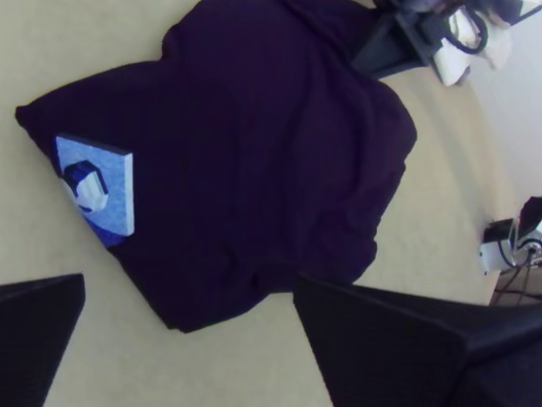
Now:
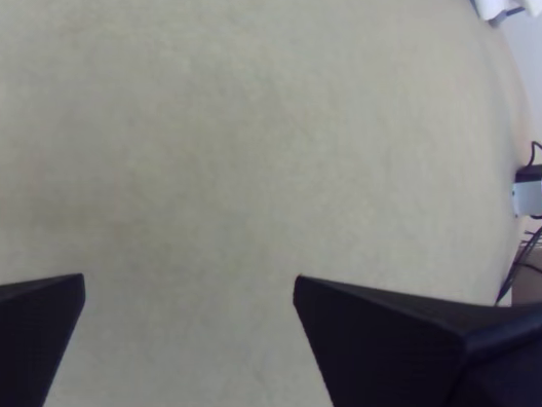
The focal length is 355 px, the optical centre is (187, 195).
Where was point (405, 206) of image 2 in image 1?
hidden
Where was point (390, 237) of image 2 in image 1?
hidden
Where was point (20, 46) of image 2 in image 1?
[19, 271]
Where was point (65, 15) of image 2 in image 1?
[48, 240]
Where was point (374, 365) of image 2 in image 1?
on the gripper
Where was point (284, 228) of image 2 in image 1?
[238, 371]
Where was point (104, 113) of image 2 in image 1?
[92, 318]
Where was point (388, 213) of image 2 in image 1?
hidden
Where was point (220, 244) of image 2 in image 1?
[188, 391]
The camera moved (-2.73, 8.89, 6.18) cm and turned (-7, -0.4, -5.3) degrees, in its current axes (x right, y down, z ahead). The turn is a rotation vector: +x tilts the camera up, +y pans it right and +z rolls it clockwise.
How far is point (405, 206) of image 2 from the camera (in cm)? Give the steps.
In image 1: hidden, so can't triangulate
Depth by eye ≈ 24.9 cm
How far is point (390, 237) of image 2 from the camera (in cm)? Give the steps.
In image 1: hidden, so can't triangulate
Depth by eye ≈ 24.0 cm
